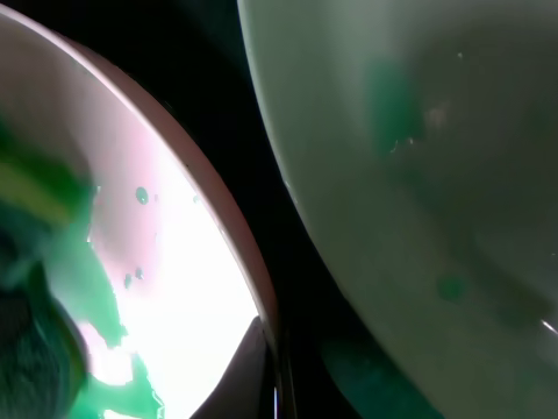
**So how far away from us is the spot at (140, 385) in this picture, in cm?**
13.2

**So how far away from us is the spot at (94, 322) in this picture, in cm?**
13.3

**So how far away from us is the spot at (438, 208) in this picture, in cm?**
7.5

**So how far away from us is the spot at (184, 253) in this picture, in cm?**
10.6

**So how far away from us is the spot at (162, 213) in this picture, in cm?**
10.4

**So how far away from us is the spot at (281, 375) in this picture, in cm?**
6.7

